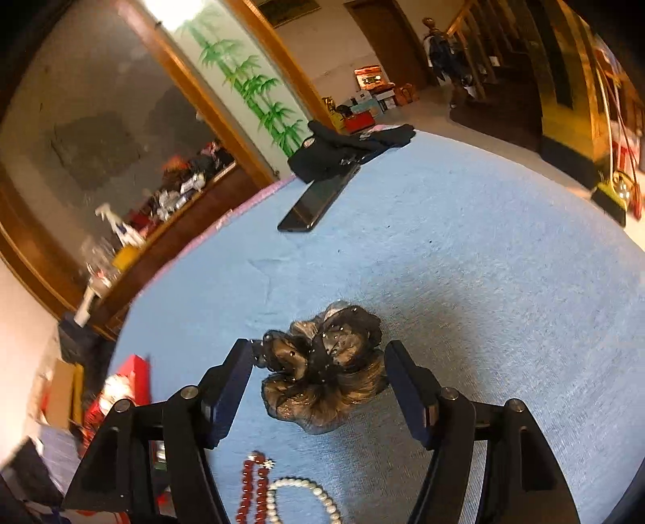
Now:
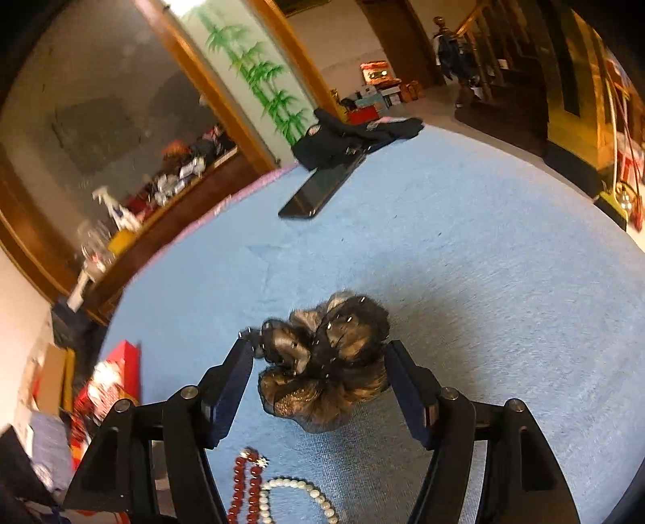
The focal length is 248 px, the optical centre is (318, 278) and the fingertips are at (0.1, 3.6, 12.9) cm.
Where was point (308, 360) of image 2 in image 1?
[305, 367]
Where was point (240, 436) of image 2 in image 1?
[247, 440]
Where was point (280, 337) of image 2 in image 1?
[280, 347]
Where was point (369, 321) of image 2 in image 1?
[362, 330]
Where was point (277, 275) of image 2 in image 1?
[277, 288]
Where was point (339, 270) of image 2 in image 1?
[337, 280]
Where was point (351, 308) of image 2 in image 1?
[344, 318]
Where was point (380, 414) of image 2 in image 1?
[377, 414]
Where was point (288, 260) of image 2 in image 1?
[288, 273]
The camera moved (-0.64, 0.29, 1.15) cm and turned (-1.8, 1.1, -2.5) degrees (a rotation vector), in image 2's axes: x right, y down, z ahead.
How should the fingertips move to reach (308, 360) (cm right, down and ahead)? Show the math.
Same point in image 1: (305, 367)
Lens distortion: small
Corrected for the turn = (305, 367) rotated by (1.8, -1.1, 2.5) degrees = (297, 358)
Shift in x = 297 - 308 = -11 px
Pixels from centre = 297 - 318 = -21 px
Depth = (focal length * move right - pixels from centre * move ahead) / shift = (248 * (-0.64) - (-21) * 1.15) / (-11) = (-158.72 - (-24.15)) / (-11) = -134.57 / (-11) = 12.2 cm
Right of the camera: about -0.5 cm
Down from the camera: about 4.3 cm
Offset = (right, down, depth) - fingertips = (-0.5, 4.3, 12.2) - (0.1, 3.6, 12.9) = (-0.6, 0.7, -0.7) cm
If I closed now, would that point be between the fingertips? yes
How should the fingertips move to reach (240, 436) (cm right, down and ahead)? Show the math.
Same point in image 1: (247, 440)
Lens distortion: too large to triangulate
Depth by eye: about 16.4 cm
Right of the camera: about -6.2 cm
Down from the camera: about 12.8 cm
Offset = (right, down, depth) - fingertips = (-6.2, 12.8, 16.4) - (0.1, 3.6, 12.9) = (-6.3, 9.2, 3.5) cm
If I closed now, would that point be between the fingertips? no
